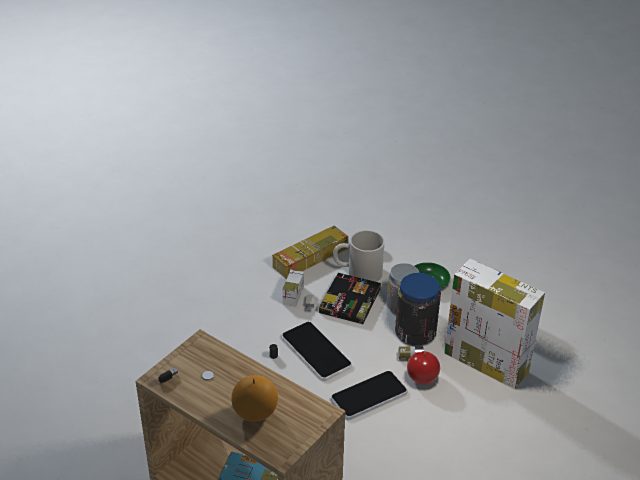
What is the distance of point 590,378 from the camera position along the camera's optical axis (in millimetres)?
1963

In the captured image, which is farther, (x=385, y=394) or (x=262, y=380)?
(x=385, y=394)

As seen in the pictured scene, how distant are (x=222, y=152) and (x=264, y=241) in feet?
1.307

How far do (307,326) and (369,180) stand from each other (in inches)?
22.51

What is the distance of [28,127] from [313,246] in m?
0.958

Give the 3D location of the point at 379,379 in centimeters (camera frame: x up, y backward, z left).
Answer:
(-27.5, -194.2, -11.7)

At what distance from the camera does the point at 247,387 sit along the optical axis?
1.508 m

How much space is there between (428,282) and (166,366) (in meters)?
0.603

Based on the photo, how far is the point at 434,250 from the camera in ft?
7.476

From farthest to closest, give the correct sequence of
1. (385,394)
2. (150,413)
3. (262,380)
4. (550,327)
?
(550,327) > (385,394) > (150,413) > (262,380)

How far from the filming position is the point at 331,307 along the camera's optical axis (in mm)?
2089

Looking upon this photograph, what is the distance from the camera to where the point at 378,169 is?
254.0 cm

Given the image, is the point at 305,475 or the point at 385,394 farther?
the point at 385,394

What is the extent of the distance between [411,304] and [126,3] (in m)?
1.830

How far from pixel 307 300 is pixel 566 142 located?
37.69 inches

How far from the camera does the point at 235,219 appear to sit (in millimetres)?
2364

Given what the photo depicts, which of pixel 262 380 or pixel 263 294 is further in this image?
pixel 263 294

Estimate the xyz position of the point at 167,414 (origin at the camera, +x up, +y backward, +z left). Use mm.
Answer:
(-301, -1701, 263)

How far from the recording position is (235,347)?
202.0cm

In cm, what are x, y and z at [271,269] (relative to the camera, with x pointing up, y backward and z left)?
(-6.6, -221.8, 10.9)

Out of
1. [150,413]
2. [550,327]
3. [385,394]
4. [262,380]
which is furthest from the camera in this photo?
[550,327]

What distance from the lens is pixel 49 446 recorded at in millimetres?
1811

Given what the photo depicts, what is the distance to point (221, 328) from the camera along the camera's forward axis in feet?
6.772
